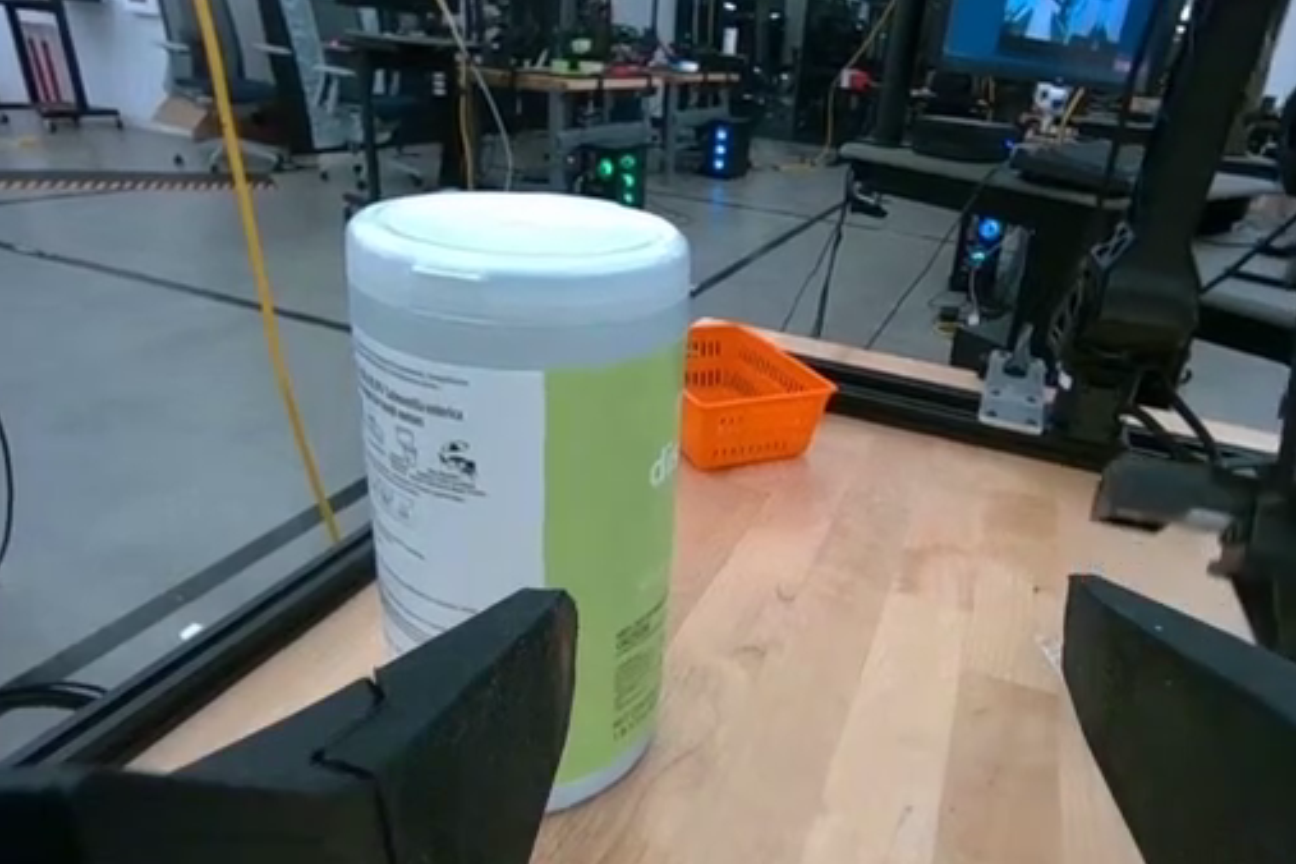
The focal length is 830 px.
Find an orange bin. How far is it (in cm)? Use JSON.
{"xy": [770, 400], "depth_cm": 57.2}
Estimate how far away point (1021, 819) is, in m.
0.338
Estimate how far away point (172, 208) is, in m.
4.332
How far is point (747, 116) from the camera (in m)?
5.251
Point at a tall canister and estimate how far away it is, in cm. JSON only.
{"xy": [520, 287], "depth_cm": 22.4}
